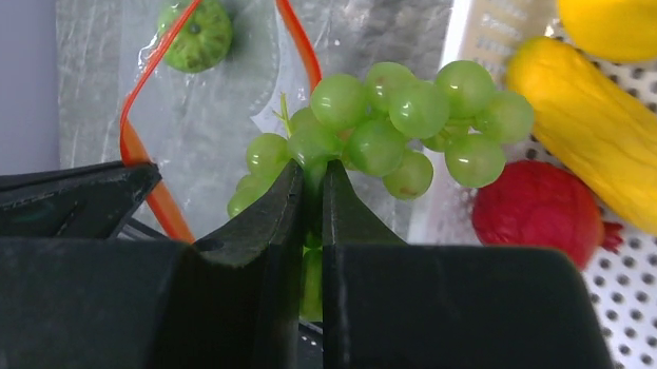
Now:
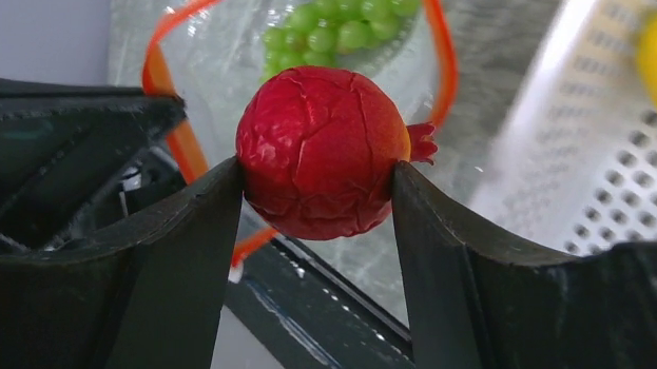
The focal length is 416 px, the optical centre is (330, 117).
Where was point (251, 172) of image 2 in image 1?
moved
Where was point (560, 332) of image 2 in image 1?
on the gripper
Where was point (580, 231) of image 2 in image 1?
hidden
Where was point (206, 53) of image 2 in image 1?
[159, 133]
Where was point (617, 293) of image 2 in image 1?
on the gripper
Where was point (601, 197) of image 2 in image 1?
hidden
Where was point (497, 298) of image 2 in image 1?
on the gripper
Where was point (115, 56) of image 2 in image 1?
[66, 149]
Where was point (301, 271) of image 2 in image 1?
hidden
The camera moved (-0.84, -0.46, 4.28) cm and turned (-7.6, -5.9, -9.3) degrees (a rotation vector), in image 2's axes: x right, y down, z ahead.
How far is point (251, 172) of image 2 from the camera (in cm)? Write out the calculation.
In image 1: it moved, so can't triangulate
Depth ≈ 13.5 cm
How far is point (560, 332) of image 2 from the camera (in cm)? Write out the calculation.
In image 1: it moves with the camera, so can't triangulate
Depth ≈ 4.5 cm
